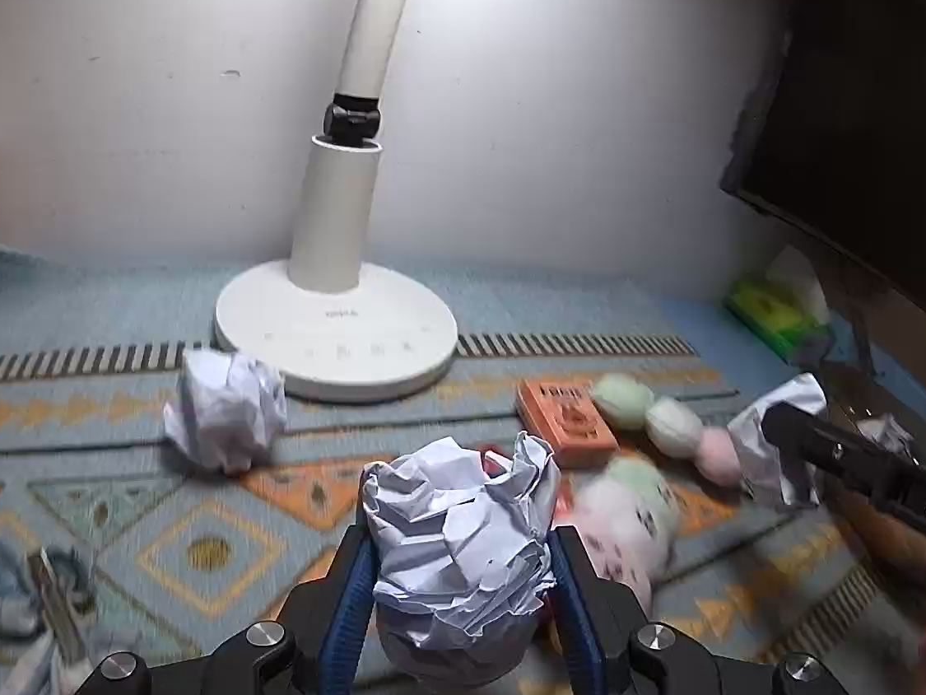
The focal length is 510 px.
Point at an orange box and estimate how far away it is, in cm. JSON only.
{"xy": [556, 411], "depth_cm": 27.4}
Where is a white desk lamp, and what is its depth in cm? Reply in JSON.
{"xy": [351, 329], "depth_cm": 29.0}
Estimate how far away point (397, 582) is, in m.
0.092
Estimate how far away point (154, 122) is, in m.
0.255
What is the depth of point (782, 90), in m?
0.294
